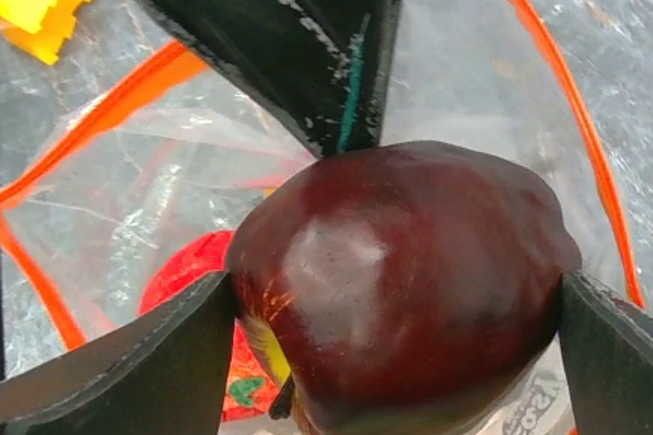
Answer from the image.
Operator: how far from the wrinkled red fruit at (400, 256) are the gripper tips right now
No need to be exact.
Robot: 0.03 m
